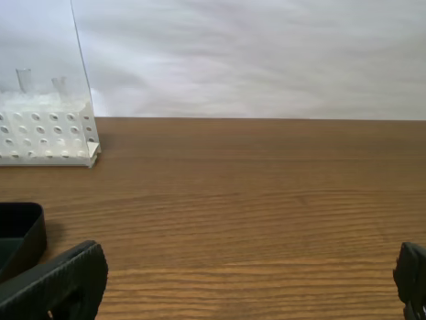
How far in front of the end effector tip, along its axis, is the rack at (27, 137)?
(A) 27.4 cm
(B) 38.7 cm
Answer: (A) 27.4 cm
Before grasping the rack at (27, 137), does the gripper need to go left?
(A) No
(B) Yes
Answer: (B) Yes
